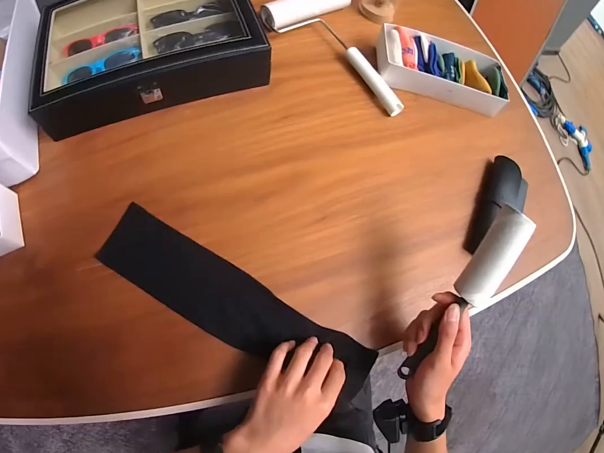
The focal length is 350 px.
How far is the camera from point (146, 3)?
452 millimetres

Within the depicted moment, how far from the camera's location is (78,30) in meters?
0.453

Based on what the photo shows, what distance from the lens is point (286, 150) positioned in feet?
1.493

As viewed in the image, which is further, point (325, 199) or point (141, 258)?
point (325, 199)

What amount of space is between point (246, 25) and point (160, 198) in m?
0.260

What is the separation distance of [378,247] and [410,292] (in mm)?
73

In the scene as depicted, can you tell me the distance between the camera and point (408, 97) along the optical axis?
51.7 centimetres

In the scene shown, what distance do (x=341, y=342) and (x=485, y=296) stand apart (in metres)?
0.178

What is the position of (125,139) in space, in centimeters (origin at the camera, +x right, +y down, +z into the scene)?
(-23.7, -12.0, 42.4)

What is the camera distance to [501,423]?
1.027 meters

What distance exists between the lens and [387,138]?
49.3cm

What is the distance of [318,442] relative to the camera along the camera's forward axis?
49.4cm

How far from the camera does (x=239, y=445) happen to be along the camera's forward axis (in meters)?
0.300

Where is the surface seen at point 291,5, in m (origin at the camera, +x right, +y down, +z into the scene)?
(-0.001, -0.365, 0.499)

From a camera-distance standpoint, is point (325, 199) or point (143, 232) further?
point (325, 199)

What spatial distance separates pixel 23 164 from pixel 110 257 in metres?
0.189

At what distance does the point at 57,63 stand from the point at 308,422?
619 mm

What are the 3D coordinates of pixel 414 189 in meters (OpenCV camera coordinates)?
(0.162, -0.050, 0.479)

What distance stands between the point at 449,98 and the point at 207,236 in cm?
42.0

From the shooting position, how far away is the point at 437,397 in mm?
335
